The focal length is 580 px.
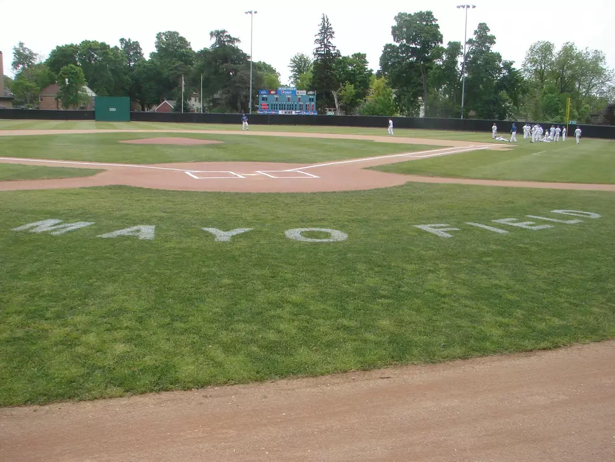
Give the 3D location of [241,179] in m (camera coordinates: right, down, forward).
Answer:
(-2.10, -1.64, 18.34)

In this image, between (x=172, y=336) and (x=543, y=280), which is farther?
(x=543, y=280)

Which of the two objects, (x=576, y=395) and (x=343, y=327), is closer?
(x=576, y=395)

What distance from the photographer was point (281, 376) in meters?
5.30

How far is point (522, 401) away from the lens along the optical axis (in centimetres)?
497

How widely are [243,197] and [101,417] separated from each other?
1018 cm

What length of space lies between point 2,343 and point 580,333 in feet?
20.1

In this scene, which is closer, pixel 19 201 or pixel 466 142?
pixel 19 201

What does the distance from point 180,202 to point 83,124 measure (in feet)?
148

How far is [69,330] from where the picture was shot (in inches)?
237

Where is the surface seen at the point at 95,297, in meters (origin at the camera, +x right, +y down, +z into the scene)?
(-2.56, 0.80, 6.94)

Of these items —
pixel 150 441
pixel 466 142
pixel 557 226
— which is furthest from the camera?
pixel 466 142

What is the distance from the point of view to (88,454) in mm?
4055

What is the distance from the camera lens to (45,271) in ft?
25.6

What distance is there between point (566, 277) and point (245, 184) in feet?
34.7

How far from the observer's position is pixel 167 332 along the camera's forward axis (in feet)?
19.9

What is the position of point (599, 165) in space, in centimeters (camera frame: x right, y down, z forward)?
(1385, -312, 2736)

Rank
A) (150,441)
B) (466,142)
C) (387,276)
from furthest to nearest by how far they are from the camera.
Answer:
(466,142) > (387,276) > (150,441)

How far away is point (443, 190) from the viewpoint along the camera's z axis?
16.7 m

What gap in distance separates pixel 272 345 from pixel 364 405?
1.36m

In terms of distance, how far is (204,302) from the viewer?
691cm

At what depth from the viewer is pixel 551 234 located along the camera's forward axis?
36.0ft

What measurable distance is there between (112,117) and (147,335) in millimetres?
58967
